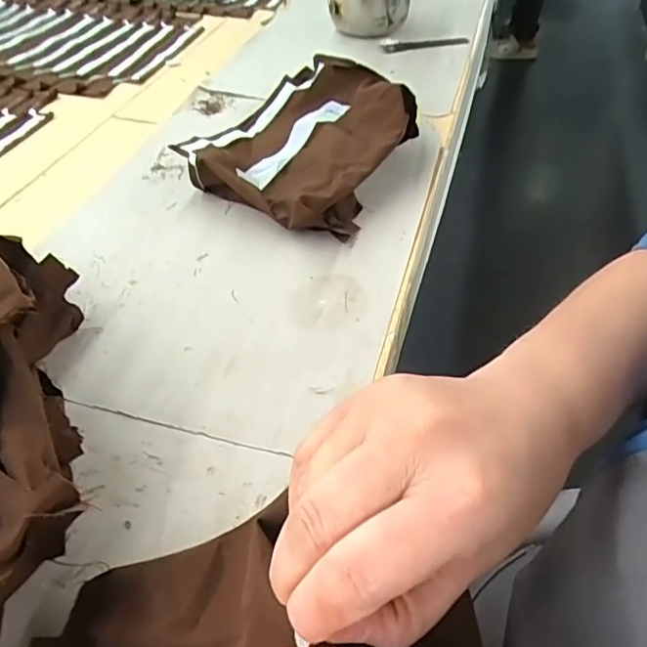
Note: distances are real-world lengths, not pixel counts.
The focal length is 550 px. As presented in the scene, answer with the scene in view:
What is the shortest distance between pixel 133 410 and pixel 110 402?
20 mm

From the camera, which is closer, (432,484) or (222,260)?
(432,484)

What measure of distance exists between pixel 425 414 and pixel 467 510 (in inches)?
1.21

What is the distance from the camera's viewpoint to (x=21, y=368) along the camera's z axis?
335mm

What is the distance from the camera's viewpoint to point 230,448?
389 mm

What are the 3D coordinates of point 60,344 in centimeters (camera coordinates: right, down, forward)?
(-21.8, 1.7, 45.6)

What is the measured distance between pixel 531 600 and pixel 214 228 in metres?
0.440

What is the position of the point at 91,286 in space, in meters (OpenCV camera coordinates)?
(-0.213, -0.034, 0.506)

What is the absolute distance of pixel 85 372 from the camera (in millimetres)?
437

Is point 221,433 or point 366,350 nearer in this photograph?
point 221,433

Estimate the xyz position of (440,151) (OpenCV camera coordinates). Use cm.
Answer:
(13.8, -20.3, 65.2)

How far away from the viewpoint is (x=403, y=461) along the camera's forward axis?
167 mm

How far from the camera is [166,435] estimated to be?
39.8 centimetres

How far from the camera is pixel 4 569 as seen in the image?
0.252m

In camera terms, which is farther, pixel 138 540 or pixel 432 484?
pixel 138 540

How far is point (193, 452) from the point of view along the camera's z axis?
389mm

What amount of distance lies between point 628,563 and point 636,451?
5.4 centimetres

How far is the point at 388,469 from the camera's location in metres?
0.166

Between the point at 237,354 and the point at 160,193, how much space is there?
0.260 m

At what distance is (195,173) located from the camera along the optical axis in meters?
0.580

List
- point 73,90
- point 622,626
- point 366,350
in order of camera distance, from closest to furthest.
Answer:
point 622,626, point 366,350, point 73,90

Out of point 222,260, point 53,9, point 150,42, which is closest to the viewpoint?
point 222,260

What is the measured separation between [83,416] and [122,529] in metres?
0.100
